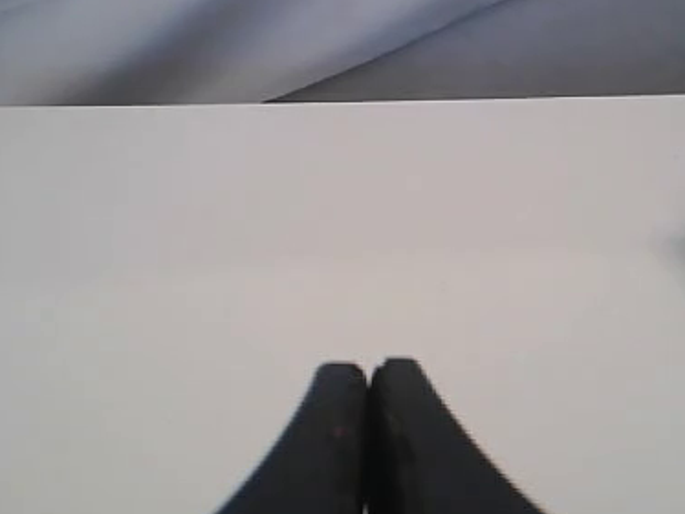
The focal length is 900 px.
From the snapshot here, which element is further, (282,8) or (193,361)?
(282,8)

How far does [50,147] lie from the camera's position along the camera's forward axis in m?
0.638

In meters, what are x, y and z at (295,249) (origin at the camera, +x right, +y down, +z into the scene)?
(-0.027, -0.004, 0.520)

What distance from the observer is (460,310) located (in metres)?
0.467

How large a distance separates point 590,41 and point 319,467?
0.986 meters

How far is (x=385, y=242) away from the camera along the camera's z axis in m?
0.524

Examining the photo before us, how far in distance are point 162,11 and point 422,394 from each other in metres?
0.896

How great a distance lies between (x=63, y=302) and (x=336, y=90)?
1.918ft

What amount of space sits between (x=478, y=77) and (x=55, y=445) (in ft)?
2.413

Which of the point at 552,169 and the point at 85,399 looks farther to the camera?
the point at 552,169

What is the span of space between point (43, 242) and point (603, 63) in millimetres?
708

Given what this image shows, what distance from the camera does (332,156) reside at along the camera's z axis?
2.041ft

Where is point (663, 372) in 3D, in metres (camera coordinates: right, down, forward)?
(0.151, 0.054, 0.425)

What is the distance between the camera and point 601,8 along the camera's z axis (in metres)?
0.978

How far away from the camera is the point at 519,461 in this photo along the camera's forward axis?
37.9cm

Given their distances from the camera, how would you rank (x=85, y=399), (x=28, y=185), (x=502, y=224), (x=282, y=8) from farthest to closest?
(x=282, y=8), (x=28, y=185), (x=502, y=224), (x=85, y=399)

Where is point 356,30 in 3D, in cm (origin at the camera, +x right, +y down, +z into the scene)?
(1.5, -24.6, 96.6)

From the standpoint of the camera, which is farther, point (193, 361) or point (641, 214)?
point (641, 214)

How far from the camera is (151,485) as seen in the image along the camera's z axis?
37.1 centimetres

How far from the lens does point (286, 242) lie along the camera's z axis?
1.724 ft

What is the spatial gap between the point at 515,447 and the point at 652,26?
2.450 feet

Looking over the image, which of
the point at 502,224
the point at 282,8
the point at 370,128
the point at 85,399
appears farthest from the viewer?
the point at 282,8

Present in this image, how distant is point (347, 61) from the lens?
98.6 cm
